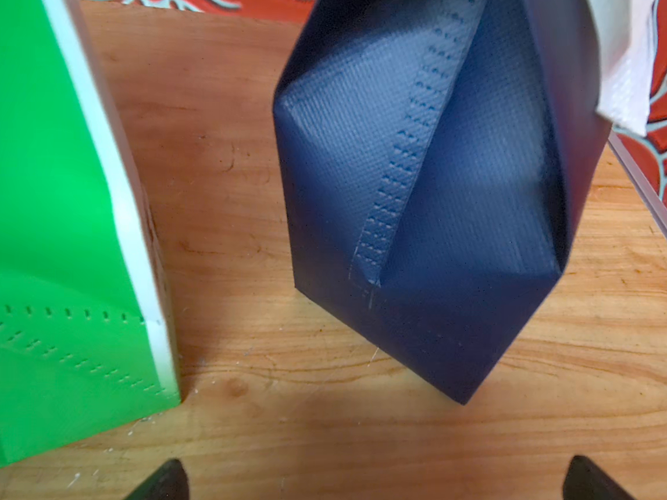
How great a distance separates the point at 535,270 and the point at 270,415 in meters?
0.121

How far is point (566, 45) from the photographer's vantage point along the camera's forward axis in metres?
0.077

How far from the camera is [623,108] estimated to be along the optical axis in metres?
0.101

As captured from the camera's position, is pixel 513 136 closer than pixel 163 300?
Yes

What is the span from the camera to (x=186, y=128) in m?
0.279

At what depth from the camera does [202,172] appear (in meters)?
0.252

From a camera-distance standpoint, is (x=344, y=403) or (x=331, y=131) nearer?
(x=331, y=131)

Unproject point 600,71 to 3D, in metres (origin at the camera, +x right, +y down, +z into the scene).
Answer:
(0.065, -0.040, 0.088)

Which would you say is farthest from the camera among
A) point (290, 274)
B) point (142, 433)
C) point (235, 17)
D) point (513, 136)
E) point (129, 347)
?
point (235, 17)

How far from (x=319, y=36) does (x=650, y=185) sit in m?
0.383

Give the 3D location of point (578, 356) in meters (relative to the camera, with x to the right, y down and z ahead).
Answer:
(0.126, 0.051, 0.186)

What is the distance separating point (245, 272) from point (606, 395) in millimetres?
189

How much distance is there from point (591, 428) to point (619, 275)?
0.321 ft

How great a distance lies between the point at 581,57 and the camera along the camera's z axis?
8.1 centimetres

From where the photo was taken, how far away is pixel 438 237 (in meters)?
0.117

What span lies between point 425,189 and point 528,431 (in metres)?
0.122

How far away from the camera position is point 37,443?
5.96 inches

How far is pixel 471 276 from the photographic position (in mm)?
117

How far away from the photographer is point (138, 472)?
15.5cm

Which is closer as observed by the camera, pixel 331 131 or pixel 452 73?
pixel 452 73

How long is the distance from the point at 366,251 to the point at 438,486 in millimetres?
94

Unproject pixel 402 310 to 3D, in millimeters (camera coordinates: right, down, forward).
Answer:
(27, 22, 148)

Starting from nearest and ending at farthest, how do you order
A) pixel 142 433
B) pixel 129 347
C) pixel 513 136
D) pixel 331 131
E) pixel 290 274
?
pixel 513 136, pixel 331 131, pixel 129 347, pixel 142 433, pixel 290 274
